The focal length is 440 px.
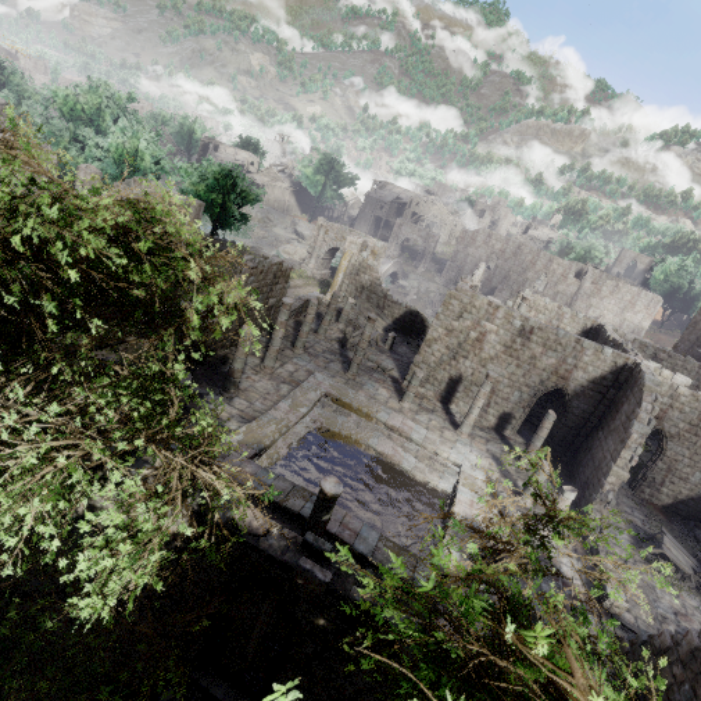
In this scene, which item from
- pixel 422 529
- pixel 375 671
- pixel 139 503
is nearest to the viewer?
pixel 139 503

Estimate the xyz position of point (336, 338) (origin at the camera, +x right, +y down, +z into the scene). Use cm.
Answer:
(-89, -87, 3059)

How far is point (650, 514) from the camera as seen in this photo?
914 inches

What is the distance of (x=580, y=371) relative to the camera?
23.8 metres

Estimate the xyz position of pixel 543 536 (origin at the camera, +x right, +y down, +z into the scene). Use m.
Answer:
(2.15, 2.06, 4.91)

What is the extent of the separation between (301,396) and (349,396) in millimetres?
2639

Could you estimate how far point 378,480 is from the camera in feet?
60.9

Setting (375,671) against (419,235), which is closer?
(375,671)

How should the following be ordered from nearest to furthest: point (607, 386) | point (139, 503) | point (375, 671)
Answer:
point (139, 503)
point (375, 671)
point (607, 386)

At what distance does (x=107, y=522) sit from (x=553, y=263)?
7224 centimetres

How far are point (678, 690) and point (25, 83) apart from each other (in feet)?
262

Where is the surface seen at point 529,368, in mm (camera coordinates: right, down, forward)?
(10126, 1010, 24746)

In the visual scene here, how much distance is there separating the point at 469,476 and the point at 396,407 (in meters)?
5.73

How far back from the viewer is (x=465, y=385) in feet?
86.0

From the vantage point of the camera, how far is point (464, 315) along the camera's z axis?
82.3ft

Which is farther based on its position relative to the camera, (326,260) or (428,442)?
(326,260)

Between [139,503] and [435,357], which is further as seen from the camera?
[435,357]

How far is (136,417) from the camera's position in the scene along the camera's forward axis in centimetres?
581

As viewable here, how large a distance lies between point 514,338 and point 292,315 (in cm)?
1437

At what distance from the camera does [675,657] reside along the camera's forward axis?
11.4 metres

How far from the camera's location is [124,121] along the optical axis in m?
40.1

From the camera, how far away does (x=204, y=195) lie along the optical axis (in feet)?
133

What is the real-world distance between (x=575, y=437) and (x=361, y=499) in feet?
47.1
